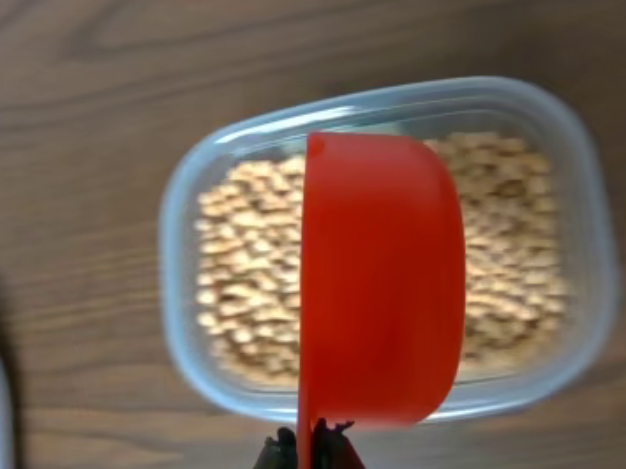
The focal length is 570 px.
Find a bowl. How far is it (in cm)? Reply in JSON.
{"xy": [478, 104], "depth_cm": 20.7}
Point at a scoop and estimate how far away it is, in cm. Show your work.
Pixel: (385, 231)
Endpoints: (379, 422), (387, 136)
Apparent size = √((387 - 379)² + (422 - 136)²) = 286 px
Actual size ≈ 5.2 cm
Distance = focal length · actual size / apparent size = 570 · 5.2 / 286 = 10.4 cm
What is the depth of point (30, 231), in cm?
33.5
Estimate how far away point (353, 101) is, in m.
0.213
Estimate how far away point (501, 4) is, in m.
0.275
